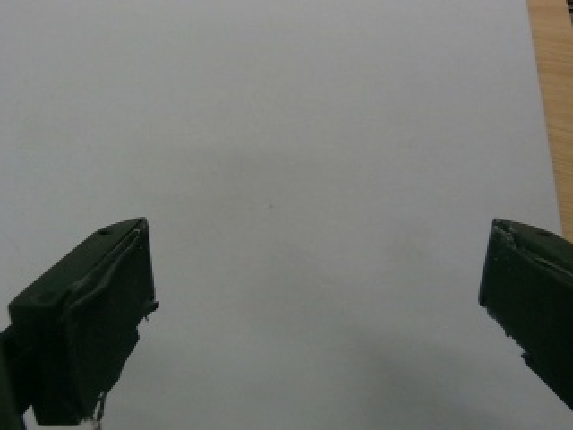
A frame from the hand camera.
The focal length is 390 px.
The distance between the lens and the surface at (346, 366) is 13 cm.
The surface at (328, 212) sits 16 cm from the camera.
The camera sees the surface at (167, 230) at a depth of 16 cm.
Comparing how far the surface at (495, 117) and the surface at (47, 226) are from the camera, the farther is the surface at (495, 117).
